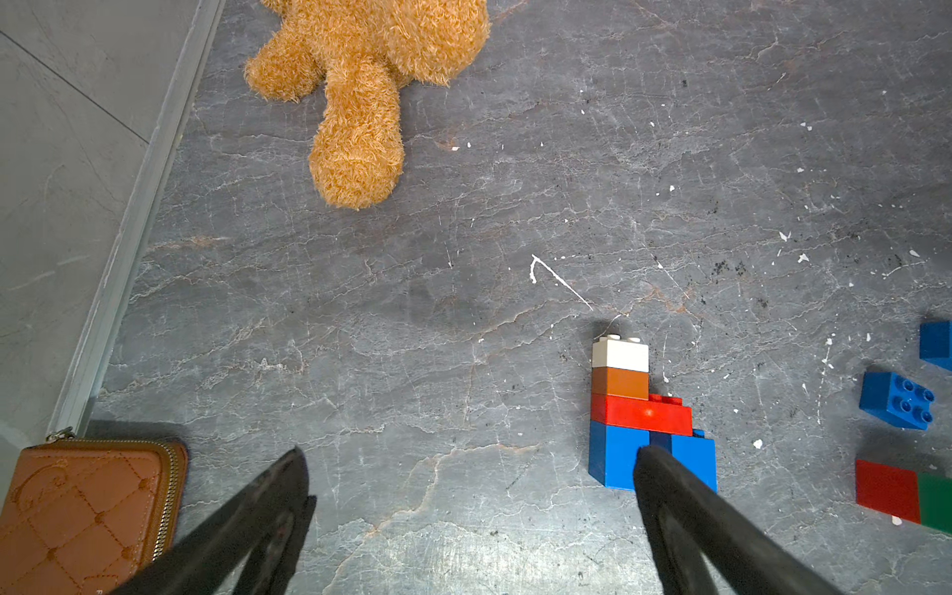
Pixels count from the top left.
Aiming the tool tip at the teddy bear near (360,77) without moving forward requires 3.7 inches left and 4.2 inches up.
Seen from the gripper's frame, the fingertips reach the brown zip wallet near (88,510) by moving 10.0 inches left, 5.3 inches down and 2.8 inches forward.
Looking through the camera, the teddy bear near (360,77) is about 10.7 inches away.
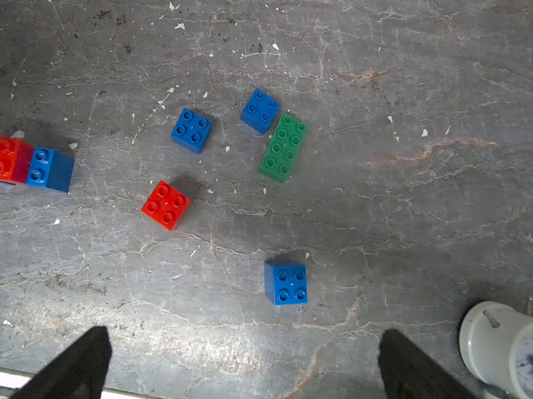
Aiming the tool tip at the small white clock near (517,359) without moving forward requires 10.2 inches right and 6.8 inches down.
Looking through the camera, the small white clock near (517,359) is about 10.5 inches away.
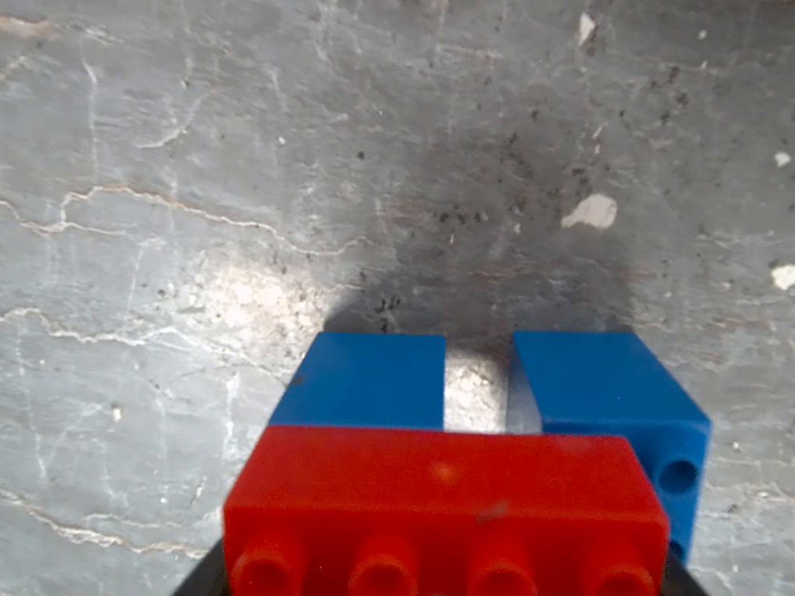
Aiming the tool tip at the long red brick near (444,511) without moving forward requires 0.0 inches left and 1.2 inches up.
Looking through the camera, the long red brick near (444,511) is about 2.6 inches away.
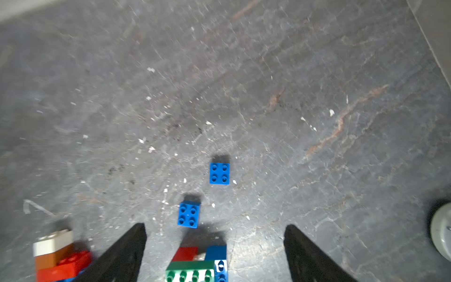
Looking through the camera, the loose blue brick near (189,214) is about 9.7 inches away.
